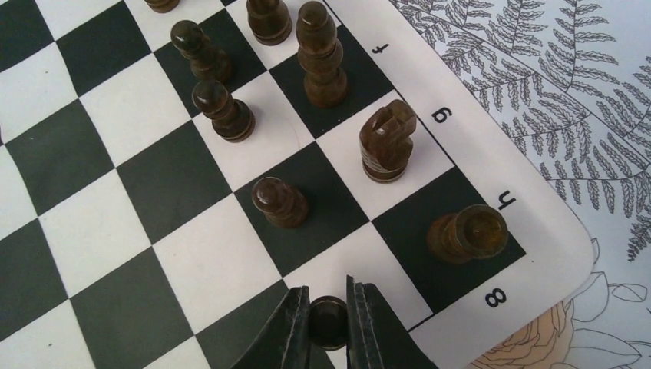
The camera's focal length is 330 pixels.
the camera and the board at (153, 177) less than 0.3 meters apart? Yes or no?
Yes
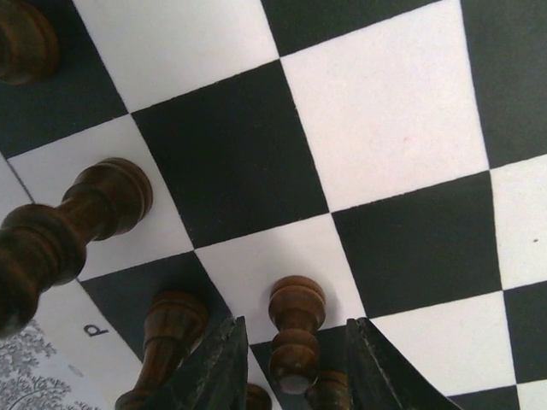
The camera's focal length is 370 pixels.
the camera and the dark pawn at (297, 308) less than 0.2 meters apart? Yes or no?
Yes
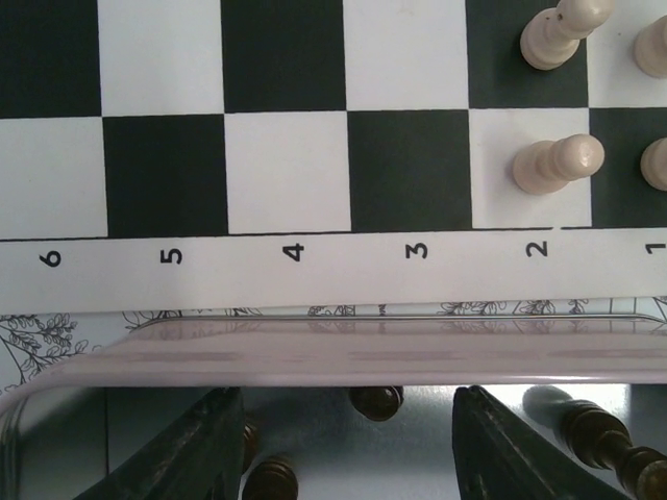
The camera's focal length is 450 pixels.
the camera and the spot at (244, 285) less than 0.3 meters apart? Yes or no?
Yes
